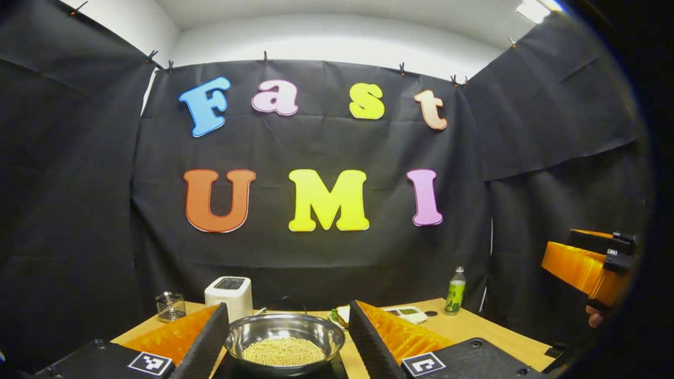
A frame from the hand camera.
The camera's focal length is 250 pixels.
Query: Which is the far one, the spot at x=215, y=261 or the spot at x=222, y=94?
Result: The spot at x=222, y=94
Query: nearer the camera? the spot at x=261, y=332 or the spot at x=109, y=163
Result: The spot at x=261, y=332
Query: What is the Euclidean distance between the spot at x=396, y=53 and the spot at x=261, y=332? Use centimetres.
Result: 167.4 cm
